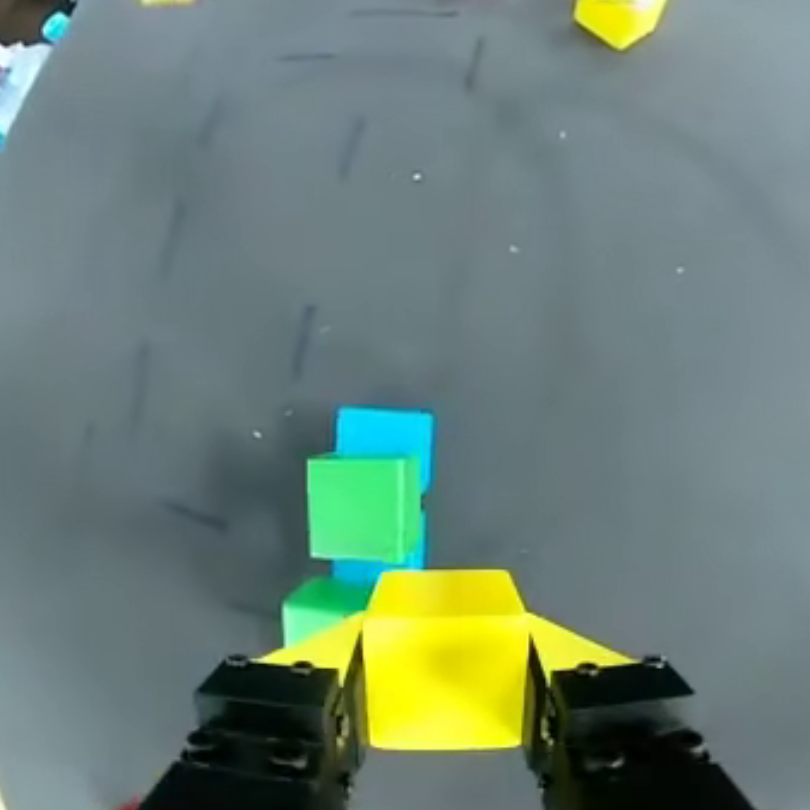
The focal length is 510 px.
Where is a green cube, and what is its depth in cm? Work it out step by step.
Location: (364, 501)
Edges: (364, 457), (364, 558)
Size in pixels = 558 - 457 = 101 px
Actual size ≈ 3.0 cm
Distance from the camera = focal length * actual size / size in pixels = 510 * 3.0 / 101 = 15.1 cm
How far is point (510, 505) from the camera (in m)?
0.20
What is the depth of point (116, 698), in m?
0.22
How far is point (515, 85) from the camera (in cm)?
19.3
